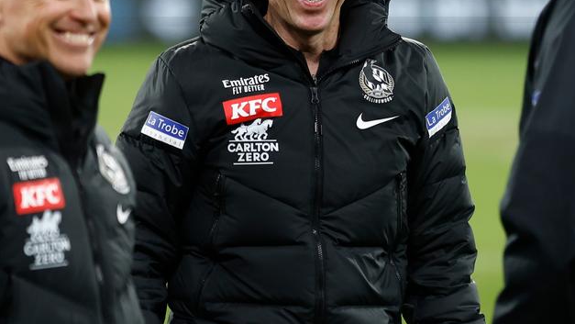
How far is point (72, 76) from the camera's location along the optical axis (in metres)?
6.33

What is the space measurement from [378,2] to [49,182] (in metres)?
3.02

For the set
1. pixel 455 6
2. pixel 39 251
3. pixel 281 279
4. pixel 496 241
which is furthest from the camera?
pixel 455 6

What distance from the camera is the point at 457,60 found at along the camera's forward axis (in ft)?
155

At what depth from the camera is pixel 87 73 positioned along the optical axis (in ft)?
21.1

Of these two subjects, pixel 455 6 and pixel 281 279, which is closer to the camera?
pixel 281 279

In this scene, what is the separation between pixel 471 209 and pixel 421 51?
526mm

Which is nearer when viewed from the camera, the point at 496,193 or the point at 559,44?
the point at 559,44

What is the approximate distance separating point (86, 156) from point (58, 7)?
406 mm

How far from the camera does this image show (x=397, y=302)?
8.53 metres

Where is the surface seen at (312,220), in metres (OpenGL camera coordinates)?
(0.07, -0.17, -8.30)

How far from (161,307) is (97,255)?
212 centimetres

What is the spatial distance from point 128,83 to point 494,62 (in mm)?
8953

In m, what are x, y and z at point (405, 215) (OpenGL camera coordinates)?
(0.35, -0.16, -8.60)

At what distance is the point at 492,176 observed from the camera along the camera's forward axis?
28.3 meters

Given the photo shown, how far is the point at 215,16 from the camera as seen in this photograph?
28.9 ft

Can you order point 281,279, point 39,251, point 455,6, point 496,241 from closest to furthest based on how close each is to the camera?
1. point 39,251
2. point 281,279
3. point 496,241
4. point 455,6

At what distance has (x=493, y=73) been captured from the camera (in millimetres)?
43702

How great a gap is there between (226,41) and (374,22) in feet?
1.52

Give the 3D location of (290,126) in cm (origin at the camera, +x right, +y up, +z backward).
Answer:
(1, 10, -845)

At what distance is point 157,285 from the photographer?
8370mm

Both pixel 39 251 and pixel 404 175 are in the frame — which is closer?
pixel 39 251

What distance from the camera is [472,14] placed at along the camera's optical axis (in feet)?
172
